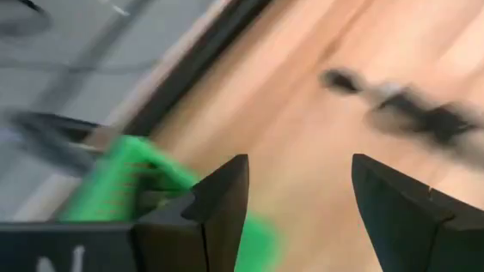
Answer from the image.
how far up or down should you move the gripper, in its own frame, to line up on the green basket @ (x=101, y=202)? 2.0 in down
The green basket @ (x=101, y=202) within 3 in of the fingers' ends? No
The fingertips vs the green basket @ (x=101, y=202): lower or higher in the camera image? Higher
